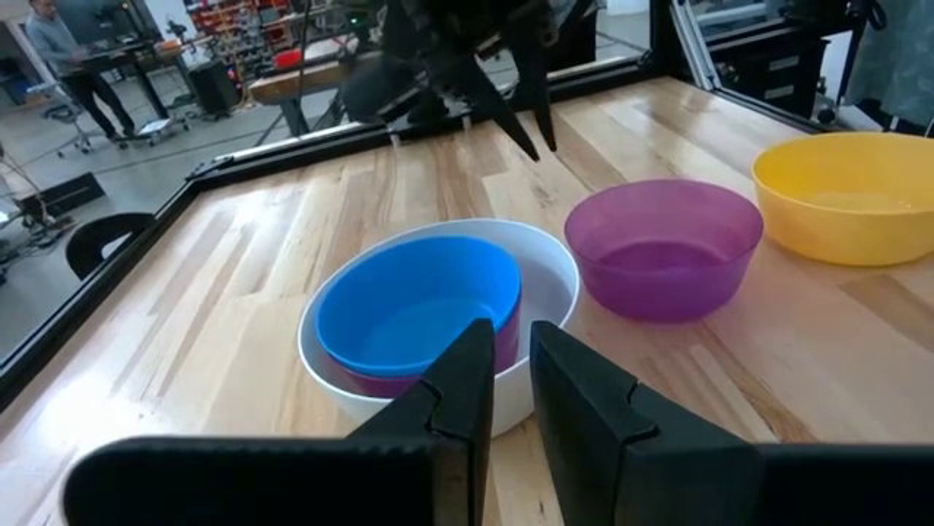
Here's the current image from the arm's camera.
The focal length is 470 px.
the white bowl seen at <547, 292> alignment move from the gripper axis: right by 3.8 cm and down by 6.3 cm
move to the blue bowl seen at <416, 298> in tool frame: left by 5.0 cm, down by 8.1 cm and forward by 21.4 cm
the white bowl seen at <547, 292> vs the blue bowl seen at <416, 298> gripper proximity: white bowl
